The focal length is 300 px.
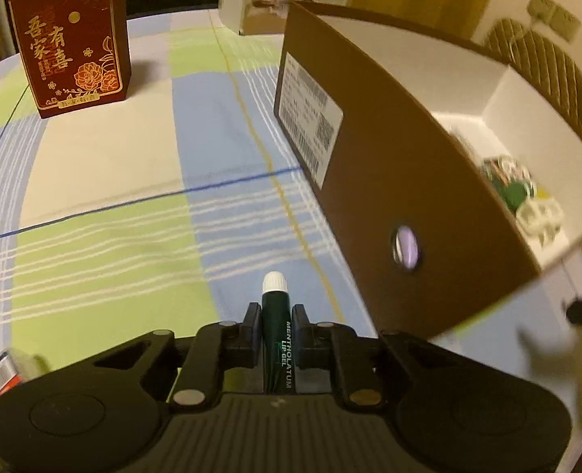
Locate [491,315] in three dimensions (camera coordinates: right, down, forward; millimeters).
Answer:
(162, 63, 198)

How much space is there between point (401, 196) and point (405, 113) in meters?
0.039

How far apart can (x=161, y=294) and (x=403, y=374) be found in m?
0.146

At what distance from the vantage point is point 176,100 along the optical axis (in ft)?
0.884

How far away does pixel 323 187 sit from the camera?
213 millimetres

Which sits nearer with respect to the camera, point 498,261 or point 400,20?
point 498,261

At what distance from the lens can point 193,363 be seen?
0.238 ft

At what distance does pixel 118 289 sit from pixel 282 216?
0.123m

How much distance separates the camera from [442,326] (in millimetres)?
119

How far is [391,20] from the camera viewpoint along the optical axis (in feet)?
0.721

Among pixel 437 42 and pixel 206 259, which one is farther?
pixel 437 42

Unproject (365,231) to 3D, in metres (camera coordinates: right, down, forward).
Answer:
(0.043, -0.003, 0.170)

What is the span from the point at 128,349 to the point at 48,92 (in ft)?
0.982

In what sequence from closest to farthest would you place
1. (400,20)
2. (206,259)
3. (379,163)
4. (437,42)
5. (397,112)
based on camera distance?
(397,112), (379,163), (206,259), (400,20), (437,42)

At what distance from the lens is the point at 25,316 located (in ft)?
0.445

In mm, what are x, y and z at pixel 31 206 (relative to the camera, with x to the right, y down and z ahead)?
(-211, -25, 178)

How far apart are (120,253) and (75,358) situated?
0.076m

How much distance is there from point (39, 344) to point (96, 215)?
0.336 feet

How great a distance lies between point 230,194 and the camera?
0.218 meters

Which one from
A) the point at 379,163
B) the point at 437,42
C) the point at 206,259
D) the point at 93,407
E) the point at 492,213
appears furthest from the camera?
the point at 437,42

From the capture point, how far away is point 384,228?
0.500 feet

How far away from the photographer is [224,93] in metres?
0.288
